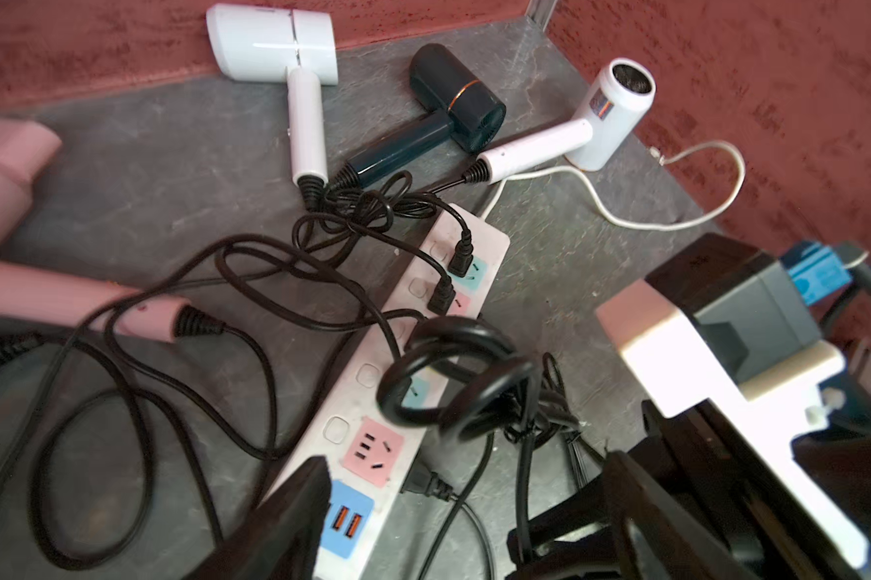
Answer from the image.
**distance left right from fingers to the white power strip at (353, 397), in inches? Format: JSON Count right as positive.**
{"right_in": -3.4}

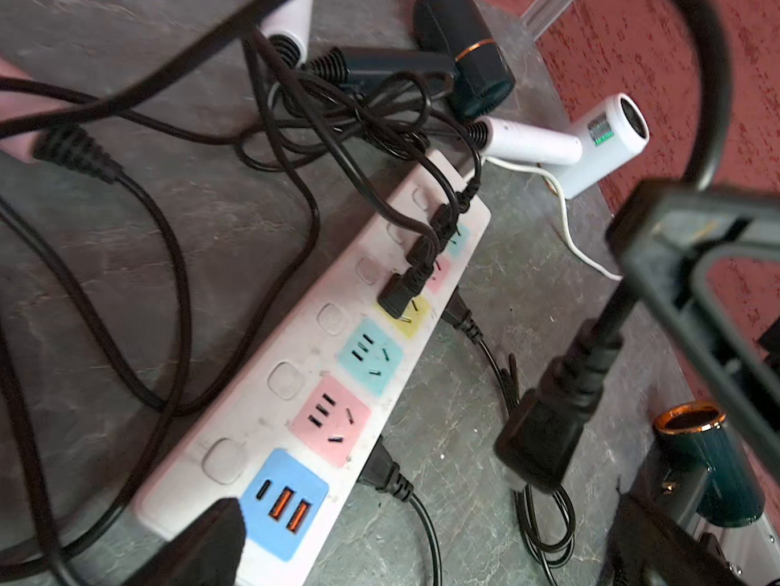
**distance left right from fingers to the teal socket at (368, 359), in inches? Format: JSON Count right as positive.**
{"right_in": -1.4}

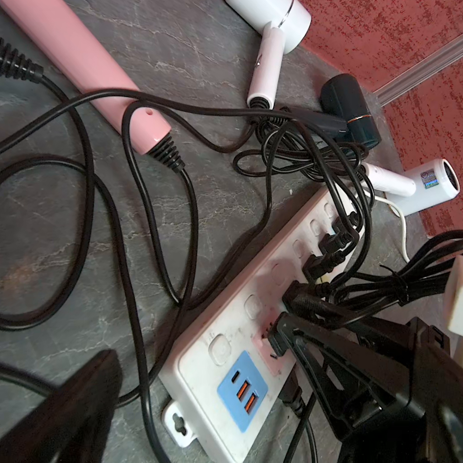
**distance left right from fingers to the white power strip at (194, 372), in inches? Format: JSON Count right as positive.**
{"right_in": -1.8}

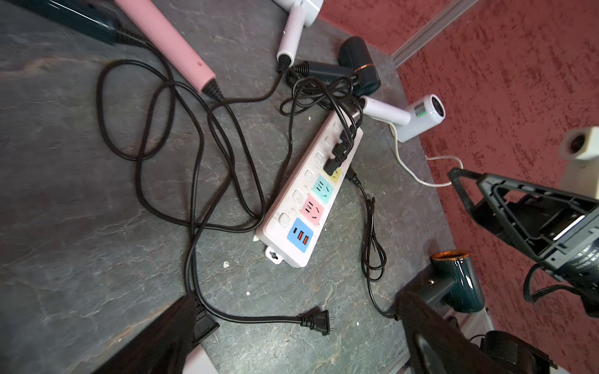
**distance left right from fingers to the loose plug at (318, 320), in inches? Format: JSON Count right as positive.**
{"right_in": 1.1}

